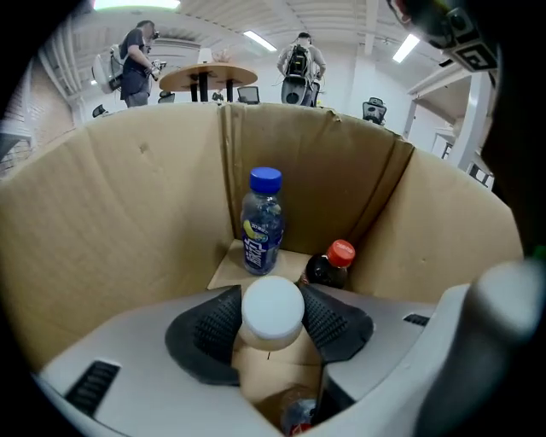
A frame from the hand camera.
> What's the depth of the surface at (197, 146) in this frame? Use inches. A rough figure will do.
It's about 5 inches away.
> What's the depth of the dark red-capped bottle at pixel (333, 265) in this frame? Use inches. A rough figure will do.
It's about 5 inches away.
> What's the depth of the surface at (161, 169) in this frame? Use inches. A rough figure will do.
It's about 4 inches away.
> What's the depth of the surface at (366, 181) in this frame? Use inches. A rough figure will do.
It's about 7 inches away.
